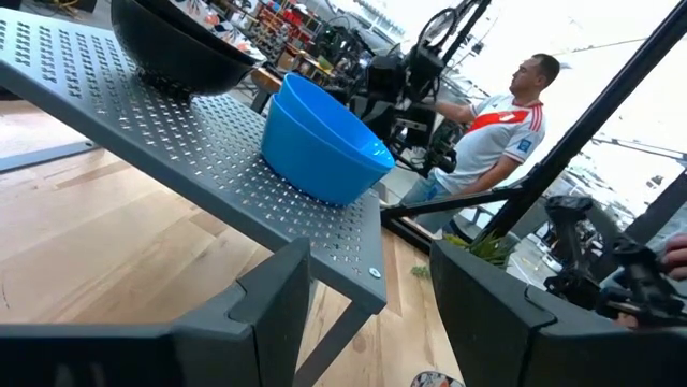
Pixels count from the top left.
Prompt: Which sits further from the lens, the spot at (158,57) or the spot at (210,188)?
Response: spot at (158,57)

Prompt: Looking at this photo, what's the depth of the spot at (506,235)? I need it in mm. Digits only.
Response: 752

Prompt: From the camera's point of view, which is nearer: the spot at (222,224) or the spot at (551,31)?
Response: spot at (222,224)

